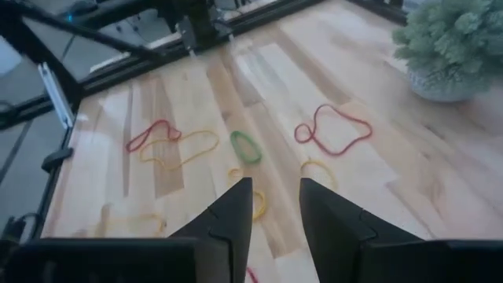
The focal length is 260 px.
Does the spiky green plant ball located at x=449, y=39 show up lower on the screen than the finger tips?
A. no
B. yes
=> A.
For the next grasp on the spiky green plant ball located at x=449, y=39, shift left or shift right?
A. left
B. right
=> B.
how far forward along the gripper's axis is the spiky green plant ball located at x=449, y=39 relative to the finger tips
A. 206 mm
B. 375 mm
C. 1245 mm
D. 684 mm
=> A.
